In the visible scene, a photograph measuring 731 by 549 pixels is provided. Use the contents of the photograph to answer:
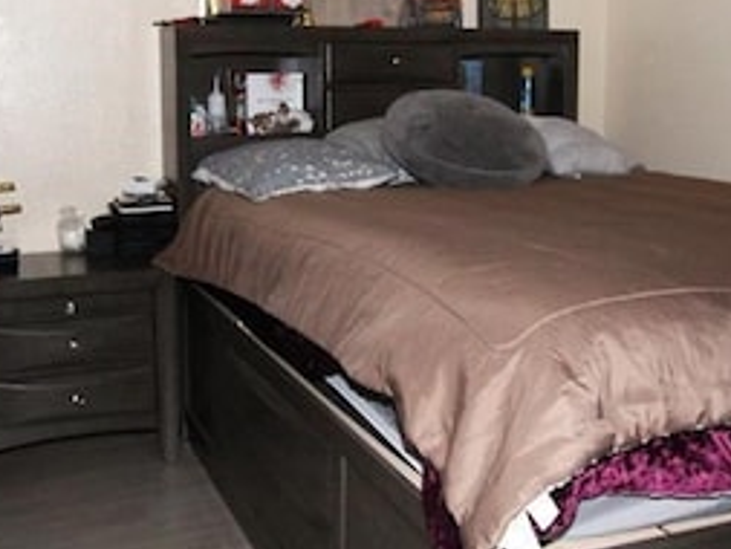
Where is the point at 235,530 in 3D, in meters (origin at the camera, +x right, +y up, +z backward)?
(-0.36, -0.72, -2.74)

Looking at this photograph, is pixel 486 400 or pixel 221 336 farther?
pixel 221 336

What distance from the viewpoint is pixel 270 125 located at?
335cm

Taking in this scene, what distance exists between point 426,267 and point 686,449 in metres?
0.57

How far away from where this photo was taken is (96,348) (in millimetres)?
3093

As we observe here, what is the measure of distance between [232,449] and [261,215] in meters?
0.72

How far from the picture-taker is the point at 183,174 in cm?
321

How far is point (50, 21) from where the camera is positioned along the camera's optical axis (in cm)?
331

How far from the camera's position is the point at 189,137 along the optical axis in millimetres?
3183

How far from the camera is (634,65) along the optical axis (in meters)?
3.82

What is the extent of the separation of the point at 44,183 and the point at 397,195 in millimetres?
1559

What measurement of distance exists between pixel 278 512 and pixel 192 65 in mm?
1696

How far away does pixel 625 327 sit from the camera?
1.29m

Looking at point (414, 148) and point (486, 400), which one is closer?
point (486, 400)

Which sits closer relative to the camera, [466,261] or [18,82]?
[466,261]

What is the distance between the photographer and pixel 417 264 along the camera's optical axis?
1.70 metres

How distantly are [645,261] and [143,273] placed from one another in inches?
77.4

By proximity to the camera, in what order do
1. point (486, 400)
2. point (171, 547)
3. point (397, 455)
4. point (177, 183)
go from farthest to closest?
1. point (177, 183)
2. point (171, 547)
3. point (397, 455)
4. point (486, 400)

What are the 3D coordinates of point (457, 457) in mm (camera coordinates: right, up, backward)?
(140, -256, -1294)

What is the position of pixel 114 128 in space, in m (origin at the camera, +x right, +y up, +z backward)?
(-0.97, 0.59, -3.47)

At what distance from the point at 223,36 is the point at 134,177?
712 millimetres

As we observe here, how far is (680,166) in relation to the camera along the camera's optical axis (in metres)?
3.59

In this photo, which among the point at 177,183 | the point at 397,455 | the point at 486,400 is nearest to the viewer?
the point at 486,400
